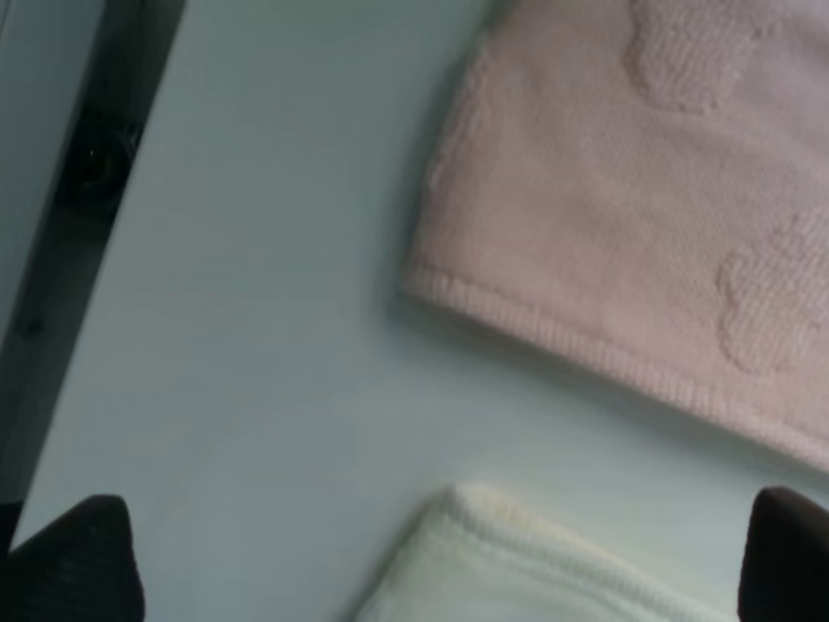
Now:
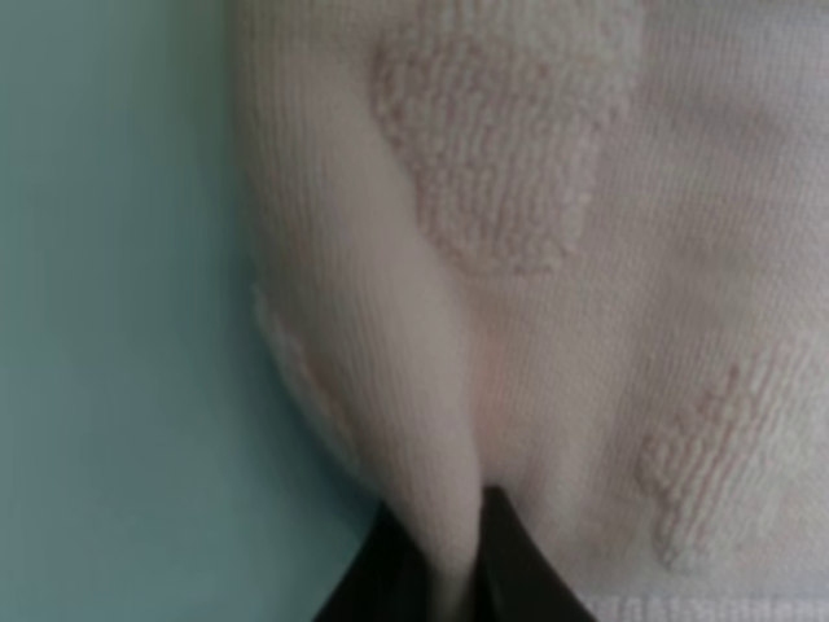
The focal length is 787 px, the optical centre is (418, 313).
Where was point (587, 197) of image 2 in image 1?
[738, 74]
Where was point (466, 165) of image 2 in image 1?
[673, 28]
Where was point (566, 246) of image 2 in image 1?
[715, 102]
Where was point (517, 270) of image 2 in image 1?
[678, 107]
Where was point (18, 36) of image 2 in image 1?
out of view
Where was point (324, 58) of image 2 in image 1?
out of view
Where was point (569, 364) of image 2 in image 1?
[688, 185]
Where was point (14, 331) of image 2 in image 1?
[340, 48]
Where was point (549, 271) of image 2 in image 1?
[698, 115]
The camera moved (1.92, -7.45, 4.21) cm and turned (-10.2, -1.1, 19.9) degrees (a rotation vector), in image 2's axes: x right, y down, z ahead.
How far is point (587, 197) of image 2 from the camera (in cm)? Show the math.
Same point in image 1: (738, 74)
Lens distortion: small
Without the rotation = (738, 74) rotated by (10.2, 1.1, -19.9) degrees = (648, -200)
Parallax in y = -200 - 197 = -397 px
Pixels from centre = -200 - 313 = -513 px
Depth = (focal length · move down - pixels from centre · move ahead) / parallax = (787 · (-7.45) - (-513) · 4.21) / (-397) = (-5863.15 - (-2159.73)) / (-397) = -3703.42 / (-397) = 9.3 cm
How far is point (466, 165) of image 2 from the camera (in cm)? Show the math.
Same point in image 1: (673, 28)
Lens distortion: small
Without the rotation = (673, 28) rotated by (10.2, 1.1, -19.9) degrees = (565, -226)
Parallax in y = -226 - 165 = -391 px
Pixels from centre = -226 - 313 = -539 px
Depth = (focal length · move down - pixels from centre · move ahead) / parallax = (787 · (-7.45) - (-539) · 4.21) / (-391) = (-5863.15 - (-2269.19)) / (-391) = -3593.96 / (-391) = 9.2 cm
